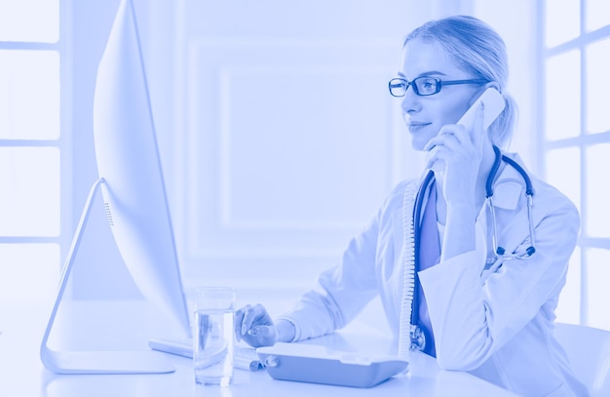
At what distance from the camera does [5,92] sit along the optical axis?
3018 millimetres

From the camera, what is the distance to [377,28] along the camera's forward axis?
10.1 ft

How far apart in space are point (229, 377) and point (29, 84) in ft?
8.05

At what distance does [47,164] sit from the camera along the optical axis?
2.99m

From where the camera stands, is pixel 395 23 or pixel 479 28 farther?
pixel 395 23

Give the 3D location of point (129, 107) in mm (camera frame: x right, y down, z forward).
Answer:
(-267, -138, 1023)

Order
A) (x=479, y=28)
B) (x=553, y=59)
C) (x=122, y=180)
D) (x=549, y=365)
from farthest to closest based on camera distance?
(x=553, y=59) → (x=479, y=28) → (x=549, y=365) → (x=122, y=180)

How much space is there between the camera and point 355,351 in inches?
50.8

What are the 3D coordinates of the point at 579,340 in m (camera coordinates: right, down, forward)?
(0.58, 0.30, 1.42)

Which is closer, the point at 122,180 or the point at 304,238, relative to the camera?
the point at 122,180

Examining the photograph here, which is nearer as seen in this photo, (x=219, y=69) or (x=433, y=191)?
(x=433, y=191)

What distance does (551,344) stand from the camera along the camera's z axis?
1.41 meters

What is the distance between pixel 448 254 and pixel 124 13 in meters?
0.76

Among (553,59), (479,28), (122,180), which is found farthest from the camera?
(553,59)

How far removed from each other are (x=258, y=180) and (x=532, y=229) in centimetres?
183

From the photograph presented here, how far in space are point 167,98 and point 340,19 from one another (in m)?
0.86

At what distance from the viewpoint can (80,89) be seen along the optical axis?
2889 millimetres

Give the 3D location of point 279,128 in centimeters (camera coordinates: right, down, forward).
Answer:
(-12, -32, 305)

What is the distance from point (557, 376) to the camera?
1367 millimetres

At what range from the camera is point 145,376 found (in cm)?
101

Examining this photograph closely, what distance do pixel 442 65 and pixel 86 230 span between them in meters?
1.87

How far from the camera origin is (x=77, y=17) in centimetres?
291

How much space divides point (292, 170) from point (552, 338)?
1.78 metres
